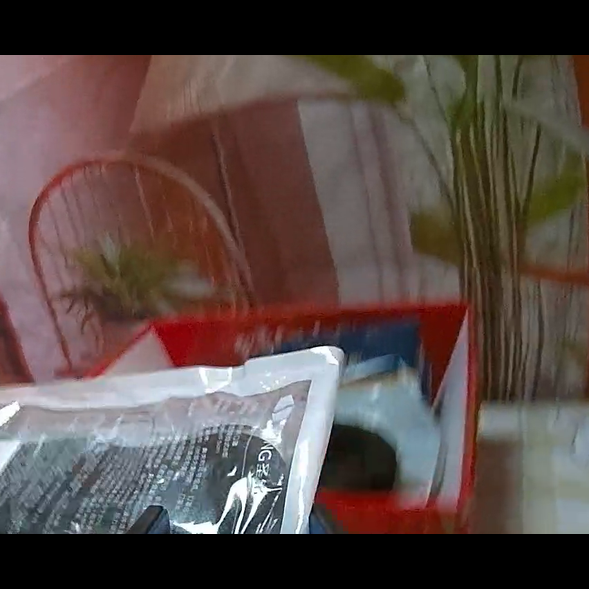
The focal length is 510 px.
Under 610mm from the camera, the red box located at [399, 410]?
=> Yes
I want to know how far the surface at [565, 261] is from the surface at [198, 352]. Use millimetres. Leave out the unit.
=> 383
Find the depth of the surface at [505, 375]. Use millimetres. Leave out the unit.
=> 544
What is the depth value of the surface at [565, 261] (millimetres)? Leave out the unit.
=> 474
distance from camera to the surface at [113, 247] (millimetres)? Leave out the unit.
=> 722
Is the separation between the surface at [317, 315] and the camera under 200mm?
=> No
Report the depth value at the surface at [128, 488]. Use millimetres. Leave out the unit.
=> 155
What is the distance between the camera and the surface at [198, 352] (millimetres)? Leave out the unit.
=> 502
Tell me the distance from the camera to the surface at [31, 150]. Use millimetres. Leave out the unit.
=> 711
